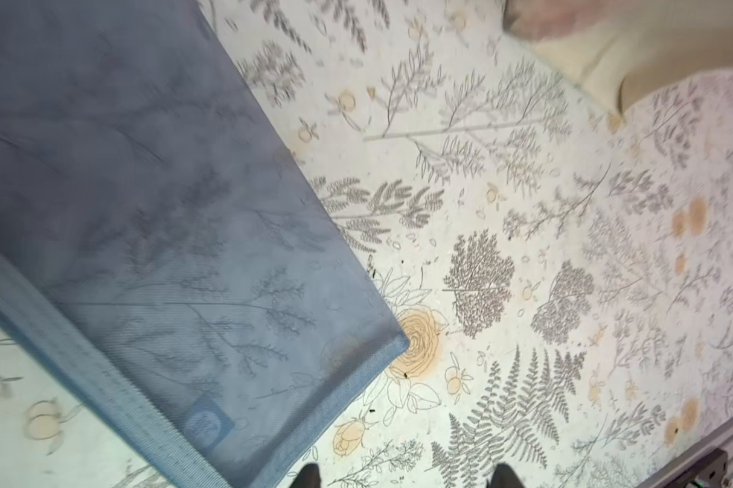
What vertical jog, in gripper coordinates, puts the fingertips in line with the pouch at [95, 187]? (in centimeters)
Move the gripper 4.0 cm up.
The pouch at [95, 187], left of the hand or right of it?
Left, I think.
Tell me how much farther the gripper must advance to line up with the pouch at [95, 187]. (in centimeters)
The pouch at [95, 187]: 7.9 cm.
